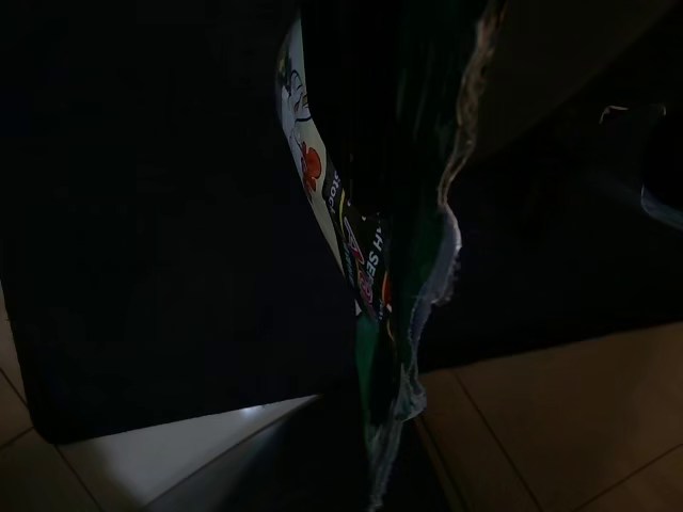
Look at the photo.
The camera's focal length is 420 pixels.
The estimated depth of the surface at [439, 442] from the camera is 0.667 meters.
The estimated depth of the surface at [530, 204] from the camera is 0.636 meters.
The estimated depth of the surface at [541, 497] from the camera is 0.675 meters.
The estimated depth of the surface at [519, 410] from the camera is 0.666 meters.
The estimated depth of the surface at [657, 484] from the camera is 0.680 meters.
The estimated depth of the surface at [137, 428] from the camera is 0.666 meters.
